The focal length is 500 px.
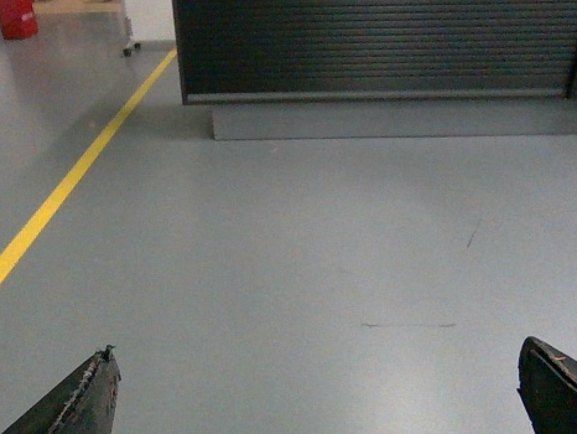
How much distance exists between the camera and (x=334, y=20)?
1.63 m

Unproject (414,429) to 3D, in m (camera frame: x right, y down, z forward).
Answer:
(0.194, 0.329, 0.758)

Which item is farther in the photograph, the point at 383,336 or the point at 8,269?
the point at 8,269

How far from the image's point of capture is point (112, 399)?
96 millimetres

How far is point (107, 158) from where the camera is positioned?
5.573 ft

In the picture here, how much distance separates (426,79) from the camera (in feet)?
5.67

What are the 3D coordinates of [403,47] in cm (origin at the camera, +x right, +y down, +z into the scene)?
(37.6, -55.9, 168.0)

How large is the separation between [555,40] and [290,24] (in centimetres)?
87.8

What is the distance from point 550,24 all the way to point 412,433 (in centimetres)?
148.3

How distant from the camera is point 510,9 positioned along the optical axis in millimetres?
1642

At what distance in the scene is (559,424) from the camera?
86 mm

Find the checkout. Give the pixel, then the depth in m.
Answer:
(384, 15), 1.632 m

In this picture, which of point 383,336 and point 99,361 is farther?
point 383,336

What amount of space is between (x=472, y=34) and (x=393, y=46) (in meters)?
0.26

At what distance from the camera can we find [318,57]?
1.68 meters

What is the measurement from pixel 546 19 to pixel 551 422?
188.4 centimetres

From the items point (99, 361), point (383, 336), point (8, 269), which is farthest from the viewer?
point (8, 269)

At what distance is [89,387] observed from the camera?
0.273ft
